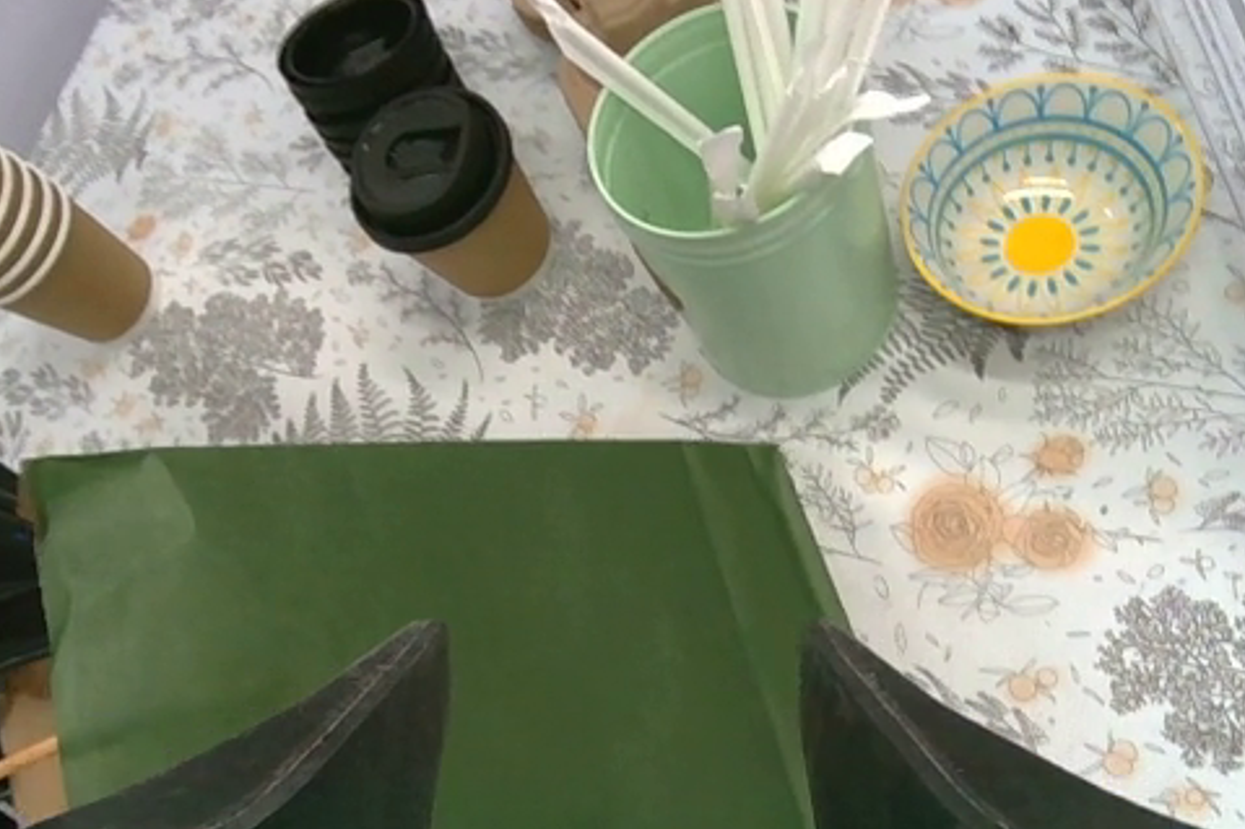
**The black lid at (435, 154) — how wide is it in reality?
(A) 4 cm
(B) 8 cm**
(B)

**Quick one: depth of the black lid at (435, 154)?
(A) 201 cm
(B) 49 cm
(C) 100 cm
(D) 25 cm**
(B)

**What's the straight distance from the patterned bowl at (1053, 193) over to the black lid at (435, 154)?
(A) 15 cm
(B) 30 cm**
(B)

